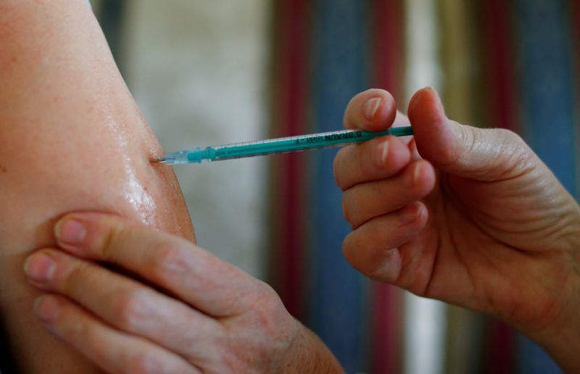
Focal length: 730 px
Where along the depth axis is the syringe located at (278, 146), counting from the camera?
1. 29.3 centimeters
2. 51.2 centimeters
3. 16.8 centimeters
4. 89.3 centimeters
1. 29.3 centimeters
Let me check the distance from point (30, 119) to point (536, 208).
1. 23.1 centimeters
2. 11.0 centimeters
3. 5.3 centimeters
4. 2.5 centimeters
1. 23.1 centimeters
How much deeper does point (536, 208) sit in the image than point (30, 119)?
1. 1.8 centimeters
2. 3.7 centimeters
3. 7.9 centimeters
3. 7.9 centimeters
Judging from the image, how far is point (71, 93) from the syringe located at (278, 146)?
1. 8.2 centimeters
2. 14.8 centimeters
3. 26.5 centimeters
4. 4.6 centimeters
1. 8.2 centimeters
